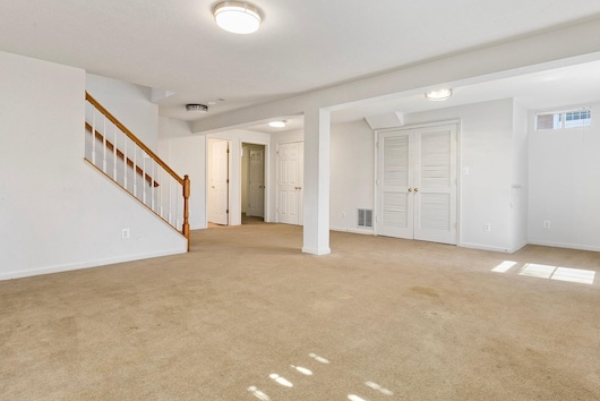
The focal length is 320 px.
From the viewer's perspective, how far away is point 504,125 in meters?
5.04

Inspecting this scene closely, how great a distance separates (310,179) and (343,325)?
2.78m

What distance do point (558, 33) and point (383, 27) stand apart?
5.06 feet

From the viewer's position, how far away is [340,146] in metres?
7.50

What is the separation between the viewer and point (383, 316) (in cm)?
262

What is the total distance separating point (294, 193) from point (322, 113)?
12.9 feet

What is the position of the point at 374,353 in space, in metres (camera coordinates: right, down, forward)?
(0.47, 0.95, 2.05)

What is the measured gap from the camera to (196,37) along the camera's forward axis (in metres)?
3.10

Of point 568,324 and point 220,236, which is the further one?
point 220,236

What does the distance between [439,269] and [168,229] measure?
12.7ft

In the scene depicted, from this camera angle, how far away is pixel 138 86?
18.3 feet

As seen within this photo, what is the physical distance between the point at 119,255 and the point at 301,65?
3439 millimetres

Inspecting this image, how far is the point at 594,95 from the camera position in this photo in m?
4.66

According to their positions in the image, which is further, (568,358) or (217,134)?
(217,134)

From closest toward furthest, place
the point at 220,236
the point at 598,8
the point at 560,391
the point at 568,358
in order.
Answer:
1. the point at 560,391
2. the point at 568,358
3. the point at 598,8
4. the point at 220,236

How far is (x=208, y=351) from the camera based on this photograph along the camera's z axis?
210cm

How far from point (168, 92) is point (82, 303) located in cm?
346

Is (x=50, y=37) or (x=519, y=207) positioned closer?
(x=50, y=37)

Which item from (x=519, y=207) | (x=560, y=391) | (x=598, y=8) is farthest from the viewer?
(x=519, y=207)

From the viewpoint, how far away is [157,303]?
9.71 feet

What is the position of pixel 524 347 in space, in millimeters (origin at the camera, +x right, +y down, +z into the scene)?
(1484, 962, 2101)

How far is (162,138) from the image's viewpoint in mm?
7086

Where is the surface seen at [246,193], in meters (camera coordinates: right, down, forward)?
(-1.74, -0.26, 10.70)
